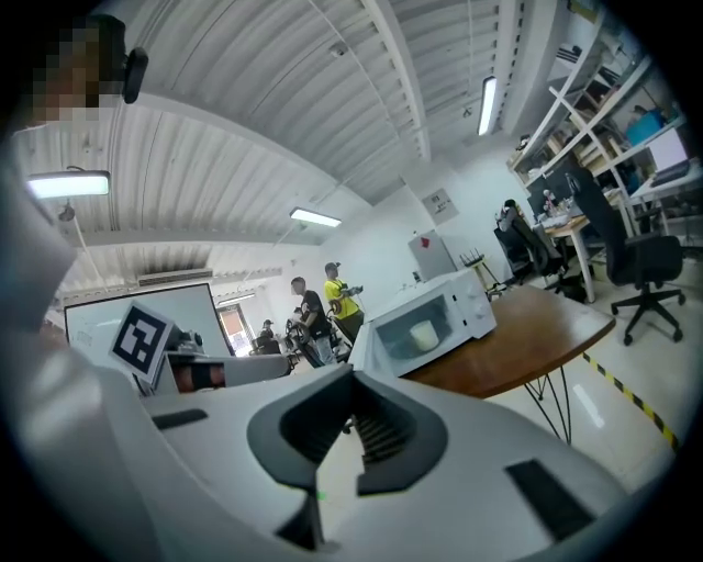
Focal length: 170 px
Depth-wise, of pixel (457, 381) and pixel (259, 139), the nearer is pixel (457, 381).
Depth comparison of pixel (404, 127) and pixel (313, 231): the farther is pixel (313, 231).
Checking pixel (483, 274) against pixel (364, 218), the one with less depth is pixel (483, 274).
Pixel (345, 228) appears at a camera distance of 389 cm.
